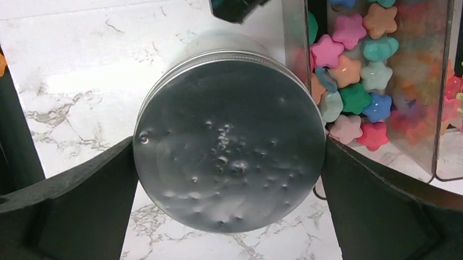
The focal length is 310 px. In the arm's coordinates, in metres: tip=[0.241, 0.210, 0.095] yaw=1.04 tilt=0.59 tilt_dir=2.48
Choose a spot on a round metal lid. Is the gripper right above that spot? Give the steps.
Round metal lid: at (229, 143)
Where the gripper would land: (229, 144)
Error right in the picture ≈ -0.001 m
Error up in the picture ≈ 0.008 m
Picture right, in the arm's axes = (cos(yaw), sin(yaw)) = (cos(1.04), sin(1.04)) = (0.506, 0.862)
Picture up, in the arm's axes = (-sin(yaw), cos(yaw)) = (-0.862, 0.506)
Move = error right × picture right + error up × picture up = -0.001 × (0.506, 0.862) + 0.008 × (-0.862, 0.506) = (-0.007, 0.003) m
Target = tip + move = (0.241, 0.210) + (-0.007, 0.003) = (0.234, 0.213) m
Distance to move = √((-0.007)² + 0.003²) = 0.008 m
Lined up (within 0.02 m)? 0.008 < 0.02, so yes
